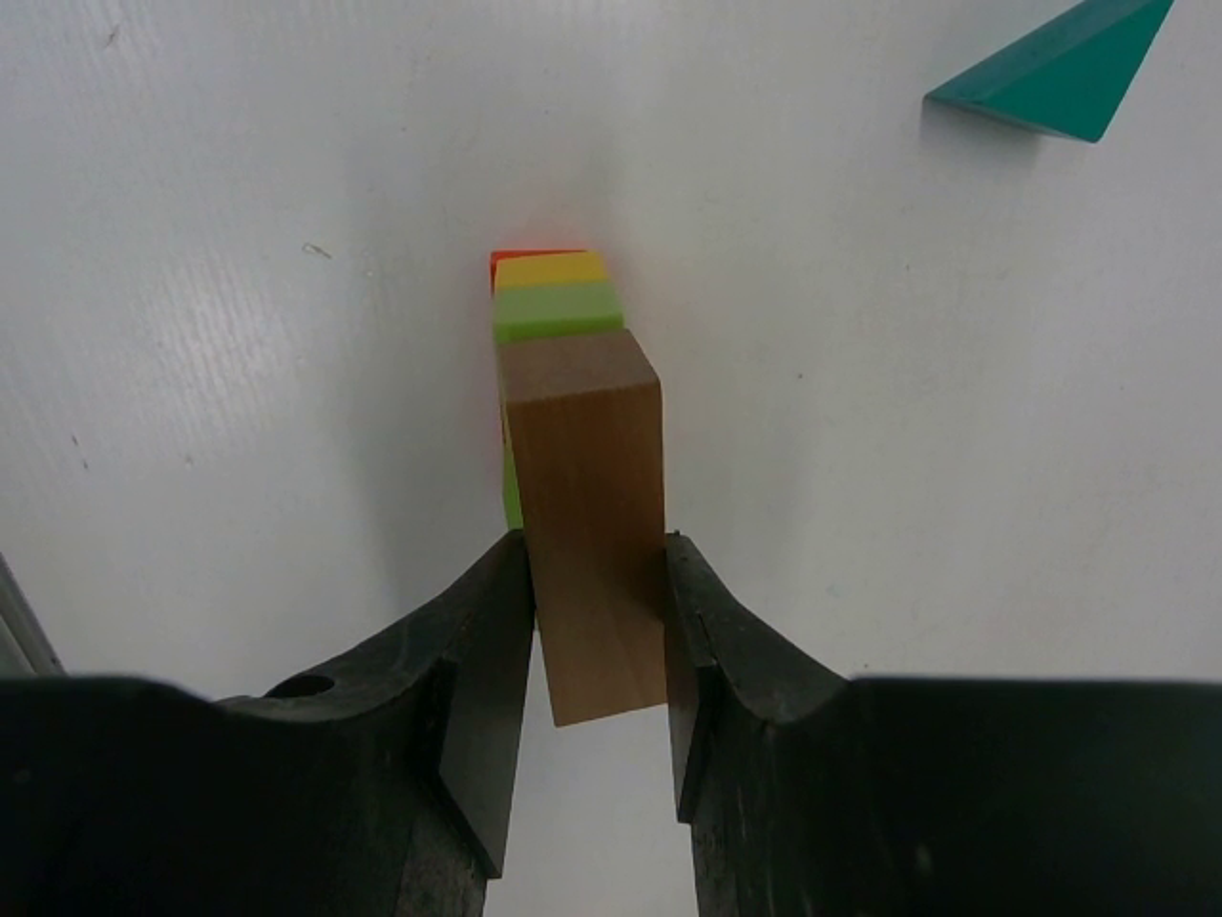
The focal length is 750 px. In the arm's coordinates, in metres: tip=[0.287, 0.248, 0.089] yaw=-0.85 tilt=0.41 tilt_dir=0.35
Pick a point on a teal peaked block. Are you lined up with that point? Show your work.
Teal peaked block: at (1054, 75)
Where the gripper would land: (598, 549)
Error right in the picture ≈ 0.109 m
Error up in the picture ≈ 0.084 m
Picture right, in the arm's axes = (cos(yaw), sin(yaw)) = (cos(-0.85), sin(-0.85)) = (0.660, -0.751)
Picture up, in the arm's axes = (-sin(yaw), cos(yaw)) = (0.751, 0.660)
Move = error right × picture right + error up × picture up = 0.109 × (0.660, -0.751) + 0.084 × (0.751, 0.660) = (0.135, -0.026) m
Goal = tip + move = (0.287, 0.248) + (0.135, -0.026) = (0.422, 0.222) m
Length of the move = √(0.135² + (-0.026)²) = 0.137 m
Lined up (within 0.02 m)? 0.137 ≥ 0.02, so no
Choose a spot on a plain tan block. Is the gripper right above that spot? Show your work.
Plain tan block: at (587, 512)
Where the gripper would land: (598, 549)
Error right in the picture ≈ -0.003 m
Error up in the picture ≈ 0.018 m
Picture right, in the arm's axes = (cos(yaw), sin(yaw)) = (cos(-0.85), sin(-0.85)) = (0.660, -0.751)
Picture up, in the arm's axes = (-sin(yaw), cos(yaw)) = (0.751, 0.660)
Move = error right × picture right + error up × picture up = -0.003 × (0.660, -0.751) + 0.018 × (0.751, 0.660) = (0.012, 0.014) m
Goal = tip + move = (0.287, 0.248) + (0.012, 0.014) = (0.299, 0.262) m
Length of the move = √(0.012² + 0.014²) = 0.018 m
Lined up (within 0.02 m)? 0.018 < 0.02, so yes
